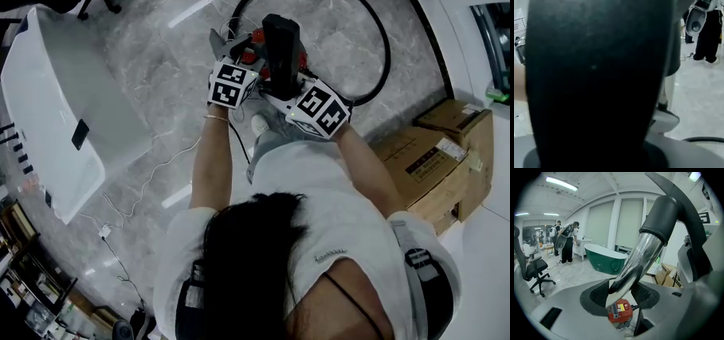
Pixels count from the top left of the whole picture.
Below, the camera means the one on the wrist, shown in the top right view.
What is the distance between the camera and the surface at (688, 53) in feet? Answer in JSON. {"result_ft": 7.0}
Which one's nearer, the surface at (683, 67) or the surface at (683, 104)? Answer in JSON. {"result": "surface at (683, 104)"}
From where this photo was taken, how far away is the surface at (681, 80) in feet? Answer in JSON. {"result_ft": 4.9}
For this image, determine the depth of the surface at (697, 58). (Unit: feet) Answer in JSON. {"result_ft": 5.9}
